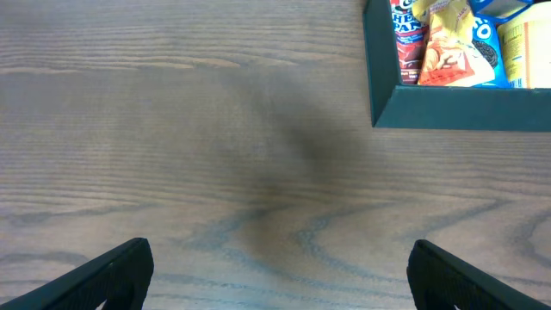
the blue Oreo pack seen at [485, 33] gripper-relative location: right 204 mm, then up 60 mm, then forward 227 mm
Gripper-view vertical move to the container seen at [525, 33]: up
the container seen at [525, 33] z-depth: 266 mm
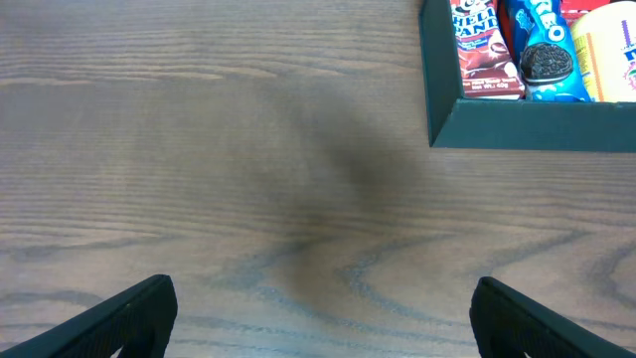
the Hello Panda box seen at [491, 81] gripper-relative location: right 151 mm, then up 25 mm, then forward 223 mm
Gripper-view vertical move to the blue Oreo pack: up
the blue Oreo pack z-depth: 271 mm
